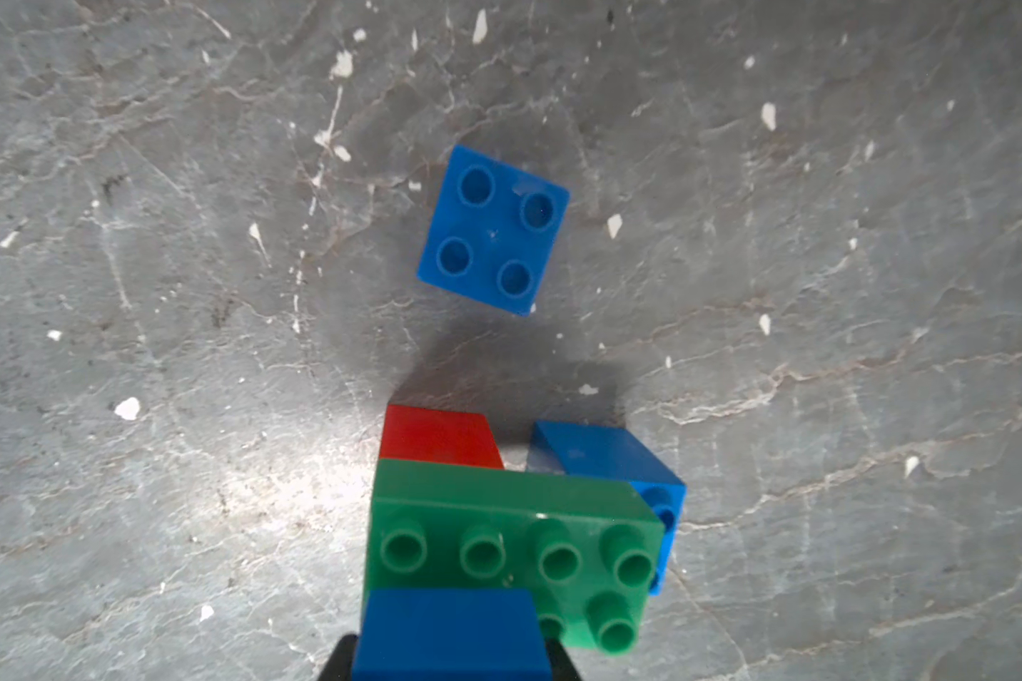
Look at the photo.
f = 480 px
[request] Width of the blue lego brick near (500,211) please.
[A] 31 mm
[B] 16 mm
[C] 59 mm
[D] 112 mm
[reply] [A] 31 mm
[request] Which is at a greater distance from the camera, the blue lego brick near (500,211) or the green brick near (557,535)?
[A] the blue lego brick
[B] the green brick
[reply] [A] the blue lego brick
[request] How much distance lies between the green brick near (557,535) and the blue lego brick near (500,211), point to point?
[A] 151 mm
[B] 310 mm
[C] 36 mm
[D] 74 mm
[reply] [D] 74 mm
